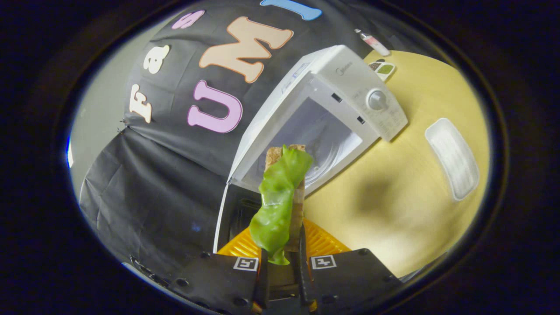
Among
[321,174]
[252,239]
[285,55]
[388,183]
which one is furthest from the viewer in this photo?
[285,55]

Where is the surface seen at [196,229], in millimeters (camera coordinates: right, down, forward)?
(-648, 611, 827)

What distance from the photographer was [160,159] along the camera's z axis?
26.25 inches

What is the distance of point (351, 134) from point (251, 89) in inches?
18.78

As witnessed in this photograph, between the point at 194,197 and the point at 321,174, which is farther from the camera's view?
the point at 194,197

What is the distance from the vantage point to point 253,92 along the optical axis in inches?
22.03

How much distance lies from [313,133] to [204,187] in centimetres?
78.8

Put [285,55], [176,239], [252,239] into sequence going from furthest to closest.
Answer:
1. [176,239]
2. [285,55]
3. [252,239]

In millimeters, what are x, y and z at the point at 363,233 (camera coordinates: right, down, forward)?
(184, 180, 227)

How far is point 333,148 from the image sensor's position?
0.372 m

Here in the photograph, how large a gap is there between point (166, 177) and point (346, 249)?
1007 millimetres

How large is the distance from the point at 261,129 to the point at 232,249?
227 mm

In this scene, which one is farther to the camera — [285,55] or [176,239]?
[176,239]

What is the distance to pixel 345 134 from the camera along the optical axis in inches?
13.78

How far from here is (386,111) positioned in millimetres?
196

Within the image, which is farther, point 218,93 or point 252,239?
point 218,93

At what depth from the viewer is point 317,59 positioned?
6.89 inches

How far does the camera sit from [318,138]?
1.490 ft

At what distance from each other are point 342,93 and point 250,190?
33.2 cm

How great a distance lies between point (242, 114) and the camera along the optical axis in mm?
638

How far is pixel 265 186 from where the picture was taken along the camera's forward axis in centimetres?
11.0

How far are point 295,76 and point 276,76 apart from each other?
1.178 ft

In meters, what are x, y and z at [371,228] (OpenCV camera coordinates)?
(0.196, 0.163, 0.217)
